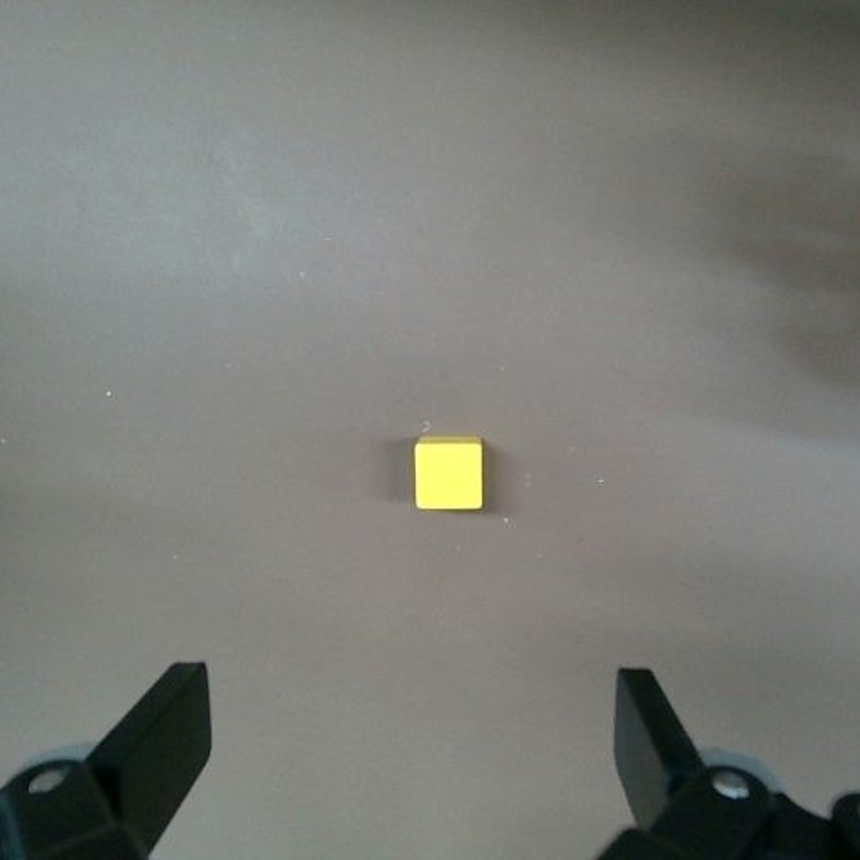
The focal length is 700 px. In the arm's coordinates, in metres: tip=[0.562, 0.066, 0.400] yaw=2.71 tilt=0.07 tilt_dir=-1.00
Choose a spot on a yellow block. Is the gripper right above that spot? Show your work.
Yellow block: pixel (450, 461)
Where the gripper would land: (472, 475)
Offset right in the image ≈ -0.016 m
Offset up in the image ≈ 0.011 m
Image right, in the arm's axes = (cos(yaw), sin(yaw)) = (cos(2.71), sin(2.71)) = (-0.908, 0.418)
Image up, in the arm's axes = (-sin(yaw), cos(yaw)) = (-0.418, -0.908)
Move = offset right * image right + offset up * image up = -0.016 * (-0.908, 0.418) + 0.011 * (-0.418, -0.908) = (0.010, -0.017) m
New position = tip + move = (0.562, 0.066) + (0.010, -0.017) = (0.572, 0.049) m
Distance to move = sqrt(0.010^2 + (-0.017)^2) = 0.01972 m
Lined up (within 0.02 m)? 0.01972 < 0.02, so yes
